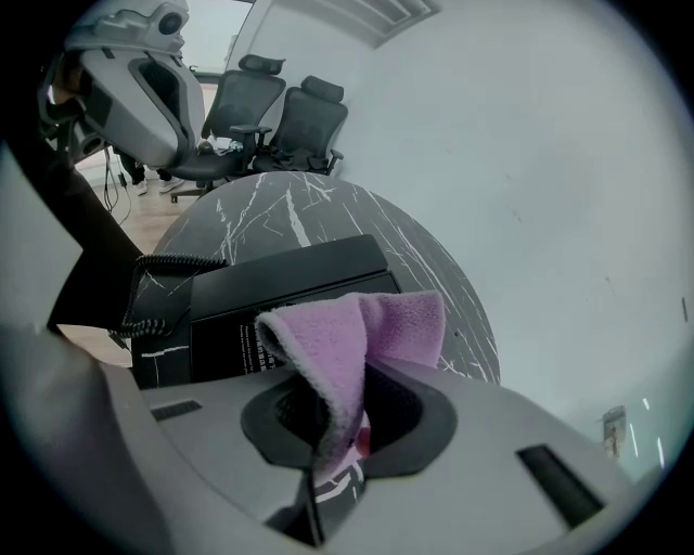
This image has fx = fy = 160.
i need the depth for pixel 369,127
88.5 cm.
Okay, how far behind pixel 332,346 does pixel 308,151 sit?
Pixel 308,151 is 101.5 cm farther back.
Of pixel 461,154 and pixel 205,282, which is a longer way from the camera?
The farther one is pixel 461,154.
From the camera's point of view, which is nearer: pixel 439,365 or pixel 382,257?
Pixel 382,257 is the nearer one.
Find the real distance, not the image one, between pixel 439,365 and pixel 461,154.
About 76.3 cm apart.
